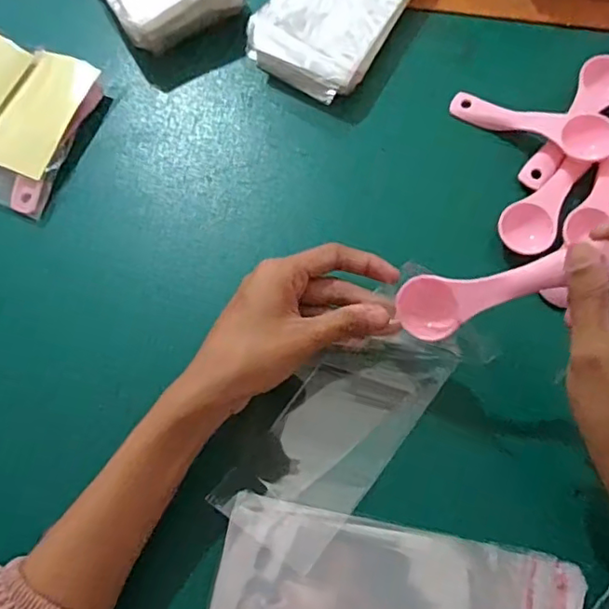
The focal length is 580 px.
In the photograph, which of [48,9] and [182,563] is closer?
[182,563]

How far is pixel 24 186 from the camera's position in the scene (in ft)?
1.378

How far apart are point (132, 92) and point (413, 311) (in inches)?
10.49

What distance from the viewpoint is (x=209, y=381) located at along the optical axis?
12.15 inches

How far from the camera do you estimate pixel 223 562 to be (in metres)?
0.322

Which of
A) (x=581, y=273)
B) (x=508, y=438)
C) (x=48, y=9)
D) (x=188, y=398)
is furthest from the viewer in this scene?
(x=48, y=9)

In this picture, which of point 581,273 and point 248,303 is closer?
point 581,273

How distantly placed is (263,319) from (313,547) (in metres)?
0.133

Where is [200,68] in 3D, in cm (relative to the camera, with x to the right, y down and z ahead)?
(-7.4, -17.0, 45.1)

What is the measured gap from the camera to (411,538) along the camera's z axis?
322mm

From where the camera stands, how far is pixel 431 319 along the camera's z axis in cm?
32.1

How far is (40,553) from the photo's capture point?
0.293 m

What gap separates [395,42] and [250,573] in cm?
37.7

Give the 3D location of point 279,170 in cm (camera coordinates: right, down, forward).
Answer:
(-1.6, -9.5, 43.9)

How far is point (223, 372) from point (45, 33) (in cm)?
31.4

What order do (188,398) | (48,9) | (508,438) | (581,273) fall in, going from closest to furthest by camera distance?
(581,273) → (188,398) → (508,438) → (48,9)

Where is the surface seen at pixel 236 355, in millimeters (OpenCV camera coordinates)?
(-35, 29, 312)

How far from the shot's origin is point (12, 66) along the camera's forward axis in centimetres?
44.1

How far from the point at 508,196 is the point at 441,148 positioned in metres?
0.061

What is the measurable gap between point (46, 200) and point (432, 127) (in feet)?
0.908

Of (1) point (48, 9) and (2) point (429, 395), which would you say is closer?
(2) point (429, 395)

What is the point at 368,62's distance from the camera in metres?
0.424

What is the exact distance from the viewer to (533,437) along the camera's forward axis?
35.2cm
